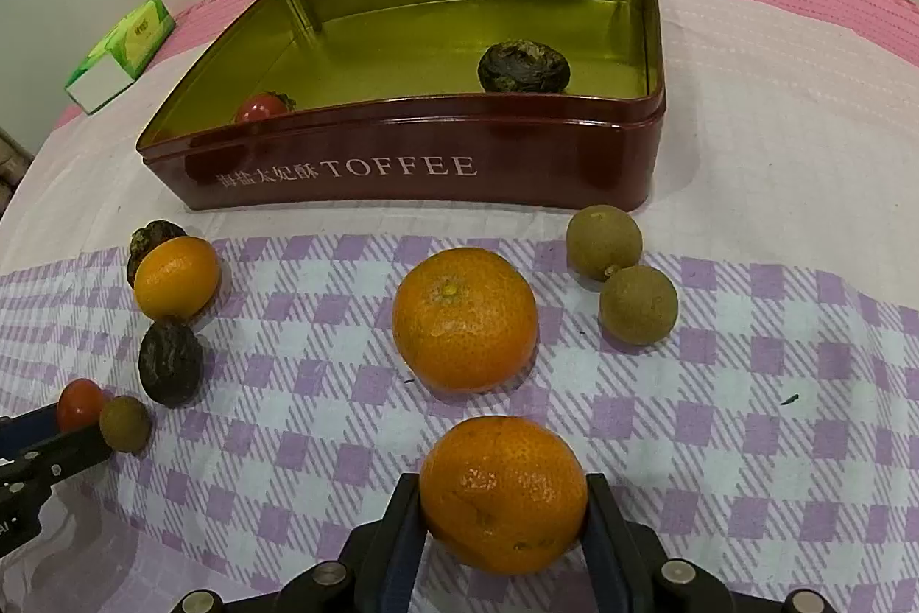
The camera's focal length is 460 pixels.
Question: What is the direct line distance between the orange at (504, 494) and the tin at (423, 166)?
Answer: In the real scene, the orange at (504, 494) and the tin at (423, 166) are separated by 11.4 centimetres, point to point.

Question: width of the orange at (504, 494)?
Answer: The physical width of the orange at (504, 494) comes out to 4.0 centimetres.

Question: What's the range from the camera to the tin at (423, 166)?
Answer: The tin at (423, 166) has a depth from the camera of 14.7 centimetres.

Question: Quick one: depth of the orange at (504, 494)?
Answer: The orange at (504, 494) lies at roughly 9.7 centimetres from the camera.

